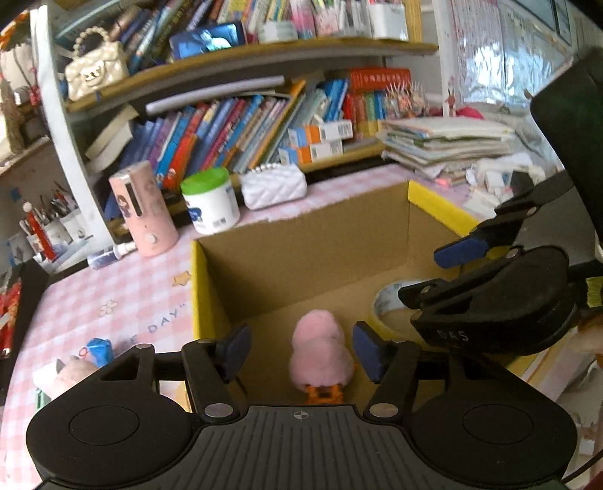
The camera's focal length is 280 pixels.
Is the width of the pink plush toy @ <321, 361> over 10 cm? Yes or no? no
Is the pink plush toy @ <321, 361> a place that the white quilted pouch @ <271, 184> reaches by moving closer to the camera or farther from the camera? closer
